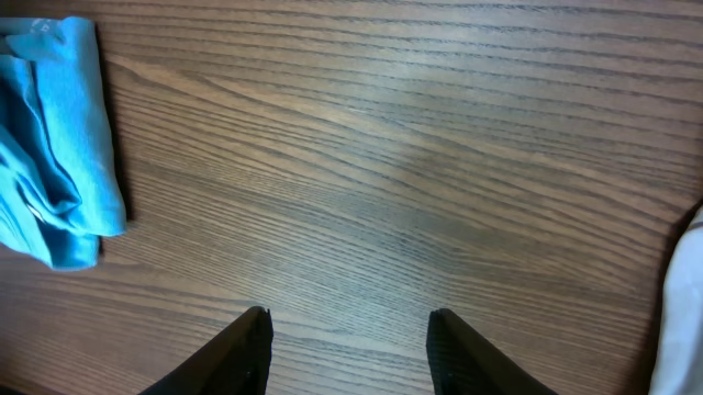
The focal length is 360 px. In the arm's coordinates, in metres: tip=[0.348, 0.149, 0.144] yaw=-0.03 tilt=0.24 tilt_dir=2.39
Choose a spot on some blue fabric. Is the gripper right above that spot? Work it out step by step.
Blue fabric: pixel (62, 207)
Going straight down, the gripper lands at: (391, 188)
Error right in the image ≈ -0.241 m
Error up in the image ≈ -0.019 m
Image right, in the arm's axes = (cos(yaw), sin(yaw)) = (cos(-0.03), sin(-0.03)) = (1.000, -0.030)
Image up, in the arm's axes = (-sin(yaw), cos(yaw)) = (0.030, 1.000)
Move = error right × image right + error up × image up = -0.241 × (1.000, -0.030) + (-0.019) × (0.030, 1.000) = (-0.242, -0.012) m
New position = tip + move = (0.348, 0.149) + (-0.242, -0.012) = (0.106, 0.137) m
Distance to move = √((-0.242)² + (-0.012)²) = 0.242 m
Lined up (within 0.02 m)? 0.242 ≥ 0.02, so no
